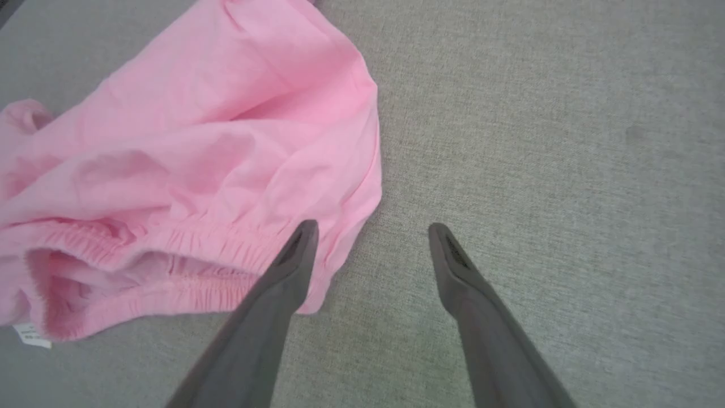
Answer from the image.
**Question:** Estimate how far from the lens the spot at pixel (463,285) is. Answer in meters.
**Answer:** 0.079 m

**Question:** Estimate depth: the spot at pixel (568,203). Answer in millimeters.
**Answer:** 133 mm

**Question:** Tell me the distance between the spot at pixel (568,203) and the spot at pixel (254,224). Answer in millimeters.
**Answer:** 147 mm

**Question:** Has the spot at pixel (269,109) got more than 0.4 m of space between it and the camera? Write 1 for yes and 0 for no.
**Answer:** 0

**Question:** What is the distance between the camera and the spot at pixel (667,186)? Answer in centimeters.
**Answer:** 12.8 cm

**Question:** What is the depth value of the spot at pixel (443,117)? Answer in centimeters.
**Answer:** 15.6 cm

